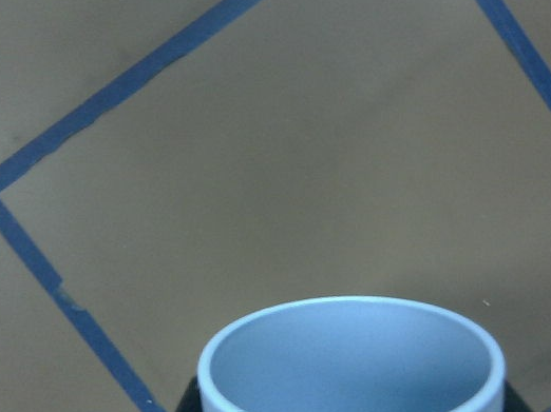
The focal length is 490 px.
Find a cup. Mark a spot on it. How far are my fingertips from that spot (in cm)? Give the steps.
Where the fingertips would meet: at (343, 391), depth ≈ 16.0 cm
Cup: at (337, 381), depth ≈ 16.2 cm
Ahead = object depth - fingertip depth = 16.2 - 16.0 = 0.2 cm
Right of the fingertips ≈ -0.2 cm
Down from the fingertips ≈ -0.3 cm
Distance = sqrt(ahead^2 + right^2 + down^2) = sqrt(0.2^2 + (-0.2)^2 + (-0.3)^2) = 0.4 cm
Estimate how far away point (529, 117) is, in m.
0.22
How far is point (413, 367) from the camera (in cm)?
15.8
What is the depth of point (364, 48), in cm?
21.9
